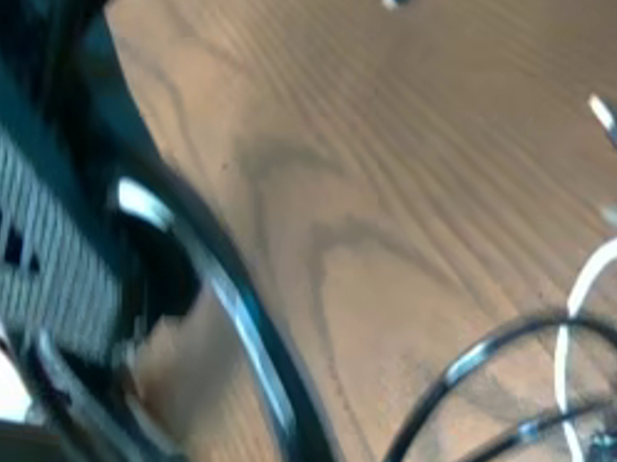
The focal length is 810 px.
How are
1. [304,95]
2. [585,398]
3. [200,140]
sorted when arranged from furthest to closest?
[200,140], [304,95], [585,398]

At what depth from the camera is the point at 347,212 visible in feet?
1.262

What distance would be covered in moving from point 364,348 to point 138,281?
0.778ft

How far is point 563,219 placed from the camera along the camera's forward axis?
0.922 ft

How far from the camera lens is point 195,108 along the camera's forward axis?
0.560 m

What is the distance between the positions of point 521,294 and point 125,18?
560mm

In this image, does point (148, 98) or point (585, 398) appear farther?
point (148, 98)

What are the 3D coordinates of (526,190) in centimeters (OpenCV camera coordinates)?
(8.2, -1.5, 30.0)

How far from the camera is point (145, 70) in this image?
2.172 feet

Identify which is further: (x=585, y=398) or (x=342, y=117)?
(x=342, y=117)

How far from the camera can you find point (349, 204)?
1.261 feet

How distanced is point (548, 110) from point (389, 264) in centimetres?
9.4

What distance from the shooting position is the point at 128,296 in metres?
0.113

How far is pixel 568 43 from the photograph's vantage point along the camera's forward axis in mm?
306

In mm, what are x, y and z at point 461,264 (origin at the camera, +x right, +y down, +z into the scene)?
(60, 13, 313)

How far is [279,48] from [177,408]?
0.219 metres

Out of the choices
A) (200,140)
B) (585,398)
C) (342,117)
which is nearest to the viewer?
(585,398)

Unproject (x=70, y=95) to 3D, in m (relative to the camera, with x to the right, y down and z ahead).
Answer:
(-0.035, -0.020, 0.122)

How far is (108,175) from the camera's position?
0.118 m

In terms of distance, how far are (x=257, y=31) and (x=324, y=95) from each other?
4.54 inches

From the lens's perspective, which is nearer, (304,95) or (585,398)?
(585,398)

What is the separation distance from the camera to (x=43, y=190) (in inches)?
4.38

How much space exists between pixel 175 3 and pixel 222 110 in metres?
0.172
